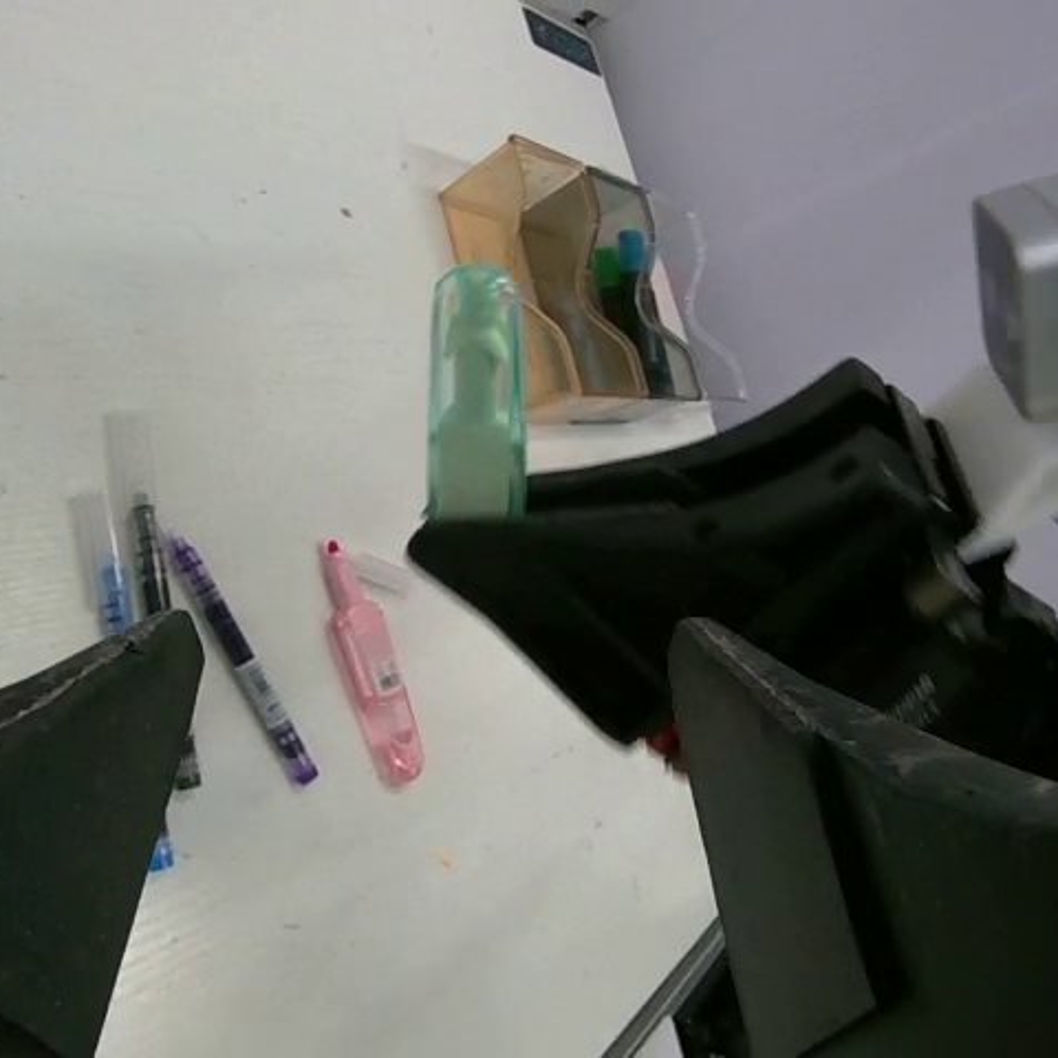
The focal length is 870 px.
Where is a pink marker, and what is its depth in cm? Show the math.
Position in the image: (358, 629)
Opposite edges: (330, 540), (405, 782)
Size in the image = √((405 − 330)² + (782 − 540)²) = 253 px
Real size ≈ 11.9 cm
Depth = focal length × real size ÷ size in the image = 870 × 11.9 ÷ 253 = 40.9 cm
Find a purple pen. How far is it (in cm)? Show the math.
Position in the image: (230, 638)
Opposite edges: (171, 534), (308, 780)
Size in the image = √((308 − 171)² + (780 − 534)²) = 282 px
Real size ≈ 11.7 cm
Depth = focal length × real size ÷ size in the image = 870 × 11.7 ÷ 282 = 36.1 cm
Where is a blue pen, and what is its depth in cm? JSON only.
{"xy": [109, 578], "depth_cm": 32.3}
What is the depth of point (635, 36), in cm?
80.9
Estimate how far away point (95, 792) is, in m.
0.110
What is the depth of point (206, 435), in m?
0.374
